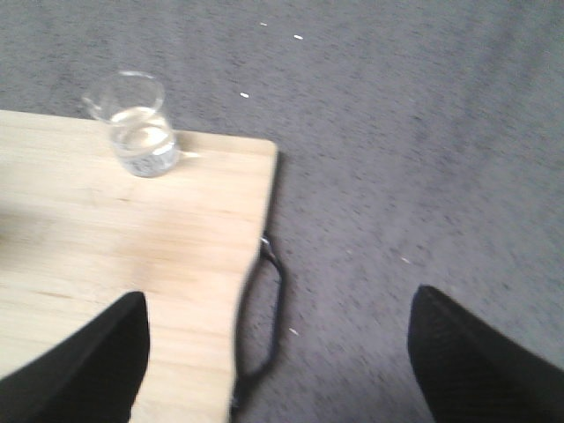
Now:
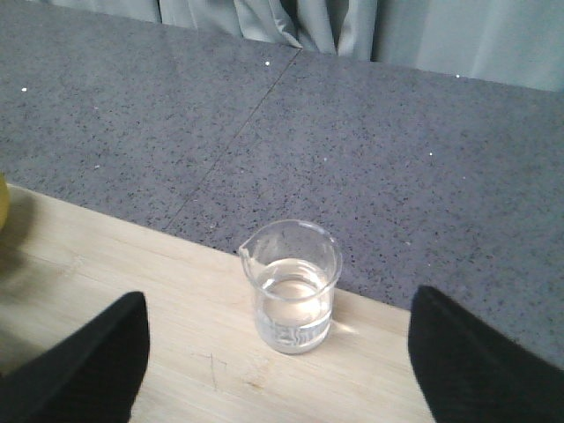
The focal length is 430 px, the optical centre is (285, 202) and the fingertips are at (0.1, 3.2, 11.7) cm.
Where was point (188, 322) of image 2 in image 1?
[66, 170]
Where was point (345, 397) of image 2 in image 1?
[191, 195]
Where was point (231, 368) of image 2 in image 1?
[105, 193]
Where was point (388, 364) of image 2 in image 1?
[222, 170]
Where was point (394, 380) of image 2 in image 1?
[226, 179]
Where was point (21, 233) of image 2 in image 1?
out of view
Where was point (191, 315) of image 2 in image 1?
[68, 165]
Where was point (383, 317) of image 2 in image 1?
[220, 143]
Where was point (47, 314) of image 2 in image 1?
out of view
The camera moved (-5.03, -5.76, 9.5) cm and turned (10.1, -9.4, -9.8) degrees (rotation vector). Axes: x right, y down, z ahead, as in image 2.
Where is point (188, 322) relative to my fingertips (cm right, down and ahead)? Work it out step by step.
Match in image 1: (66, 170)
Lens distortion: small
Corrected for the turn = (66, 170) rotated by (-10.1, 9.4, 9.8) degrees = (151, 217)
Parallax in y = 217 − 322 = -105 px
Pixels from centre = 217 − 202 = 15 px
Depth = (focal length × move down − pixels from centre × move ahead) ÷ parallax = (430 × (-5.76) − 15 × 9.5) ÷ (-105) = (-2476.8 − 142.5) ÷ (-105) = -2619.3 ÷ (-105) = 24.9 cm
Right of the camera = (x − centre x) × depth ÷ focal length = (188 − 285) × 24.9 ÷ 430 = -5.6 cm
Down from the camera = (y − centre y) × depth ÷ focal length = (322 − 202) × 24.9 ÷ 430 = 6.9 cm
From the fingertips = (right, down, depth) − fingertips = (-5.6, 6.9, 24.9) − (0.1, 3.2, 11.7) = (-5.7, 3.7, 13.2) cm
If I closed now, would that point be between the fingertips? no
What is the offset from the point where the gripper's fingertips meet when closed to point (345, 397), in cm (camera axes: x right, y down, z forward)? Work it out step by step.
Match in image 1: (191, 195)
Lens distortion: small
Corrected for the turn = (191, 195) rotated by (-10.1, 9.4, 9.8) degrees = (258, 261)
Parallax in y = 261 − 397 = -136 px
Pixels from centre = 261 − 202 = 59 px
Depth = (focal length × move down − pixels from centre × move ahead) ÷ parallax = (430 × (-5.76) − 59 × 9.5) ÷ (-136) = (-2476.8 − 560.5) ÷ (-136) = -3037.3 ÷ (-136) = 22.3 cm
Right of the camera = (x − centre x) × depth ÷ focal length = (345 − 285) × 22.3 ÷ 430 = 3.1 cm
Down from the camera = (y − centre y) × depth ÷ focal length = (397 − 202) × 22.3 ÷ 430 = 10.1 cm
From the fingertips = (right, down, depth) − fingertips = (3.1, 10.1, 22.3) − (0.1, 3.2, 11.7) = (3.0, 6.9, 10.6) cm
If I closed now, would that point be between the fingertips? no
